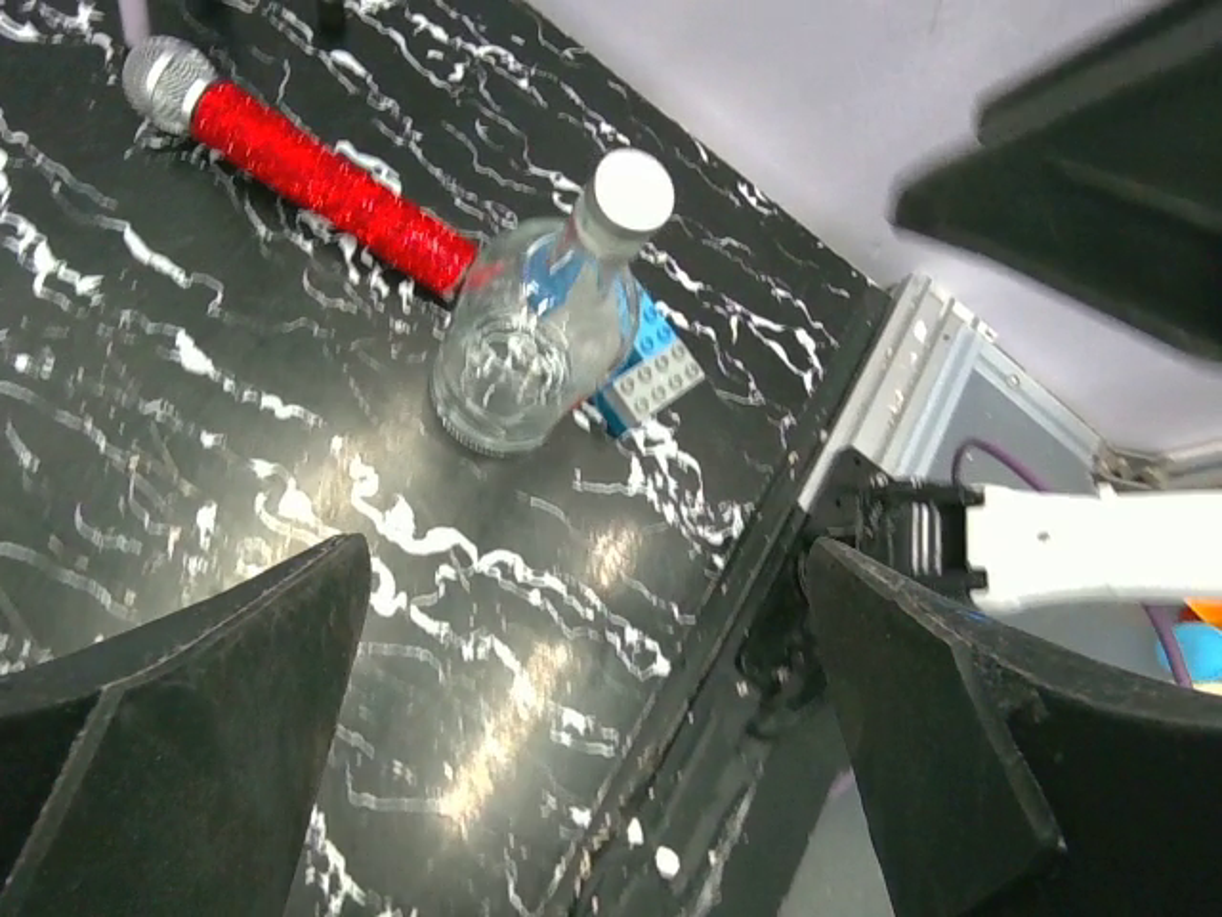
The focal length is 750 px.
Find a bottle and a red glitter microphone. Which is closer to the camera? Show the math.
Bottle: at (541, 333), depth ~ 36.1 cm
Red glitter microphone: at (172, 85), depth ~ 43.3 cm
Compare the depths: 36.1 < 43.3
Closer to the camera: bottle
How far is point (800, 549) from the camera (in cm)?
54.3
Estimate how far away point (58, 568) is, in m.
0.396
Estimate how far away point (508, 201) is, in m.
0.540
